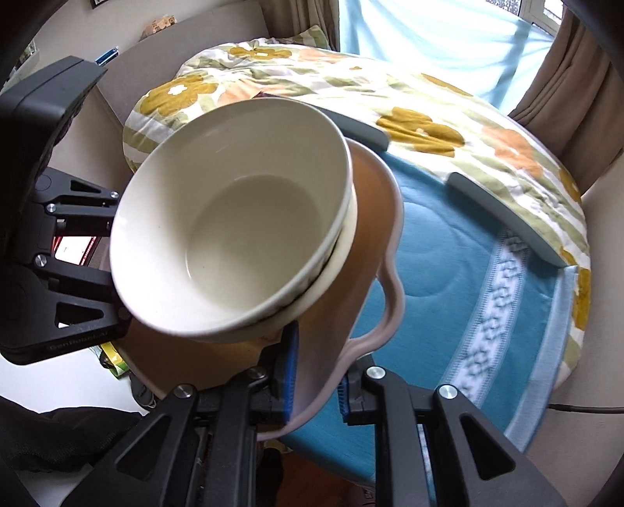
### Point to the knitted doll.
Not found

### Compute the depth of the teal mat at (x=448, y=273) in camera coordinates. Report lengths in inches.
10.7 in

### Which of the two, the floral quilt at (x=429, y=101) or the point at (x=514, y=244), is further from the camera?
The floral quilt at (x=429, y=101)

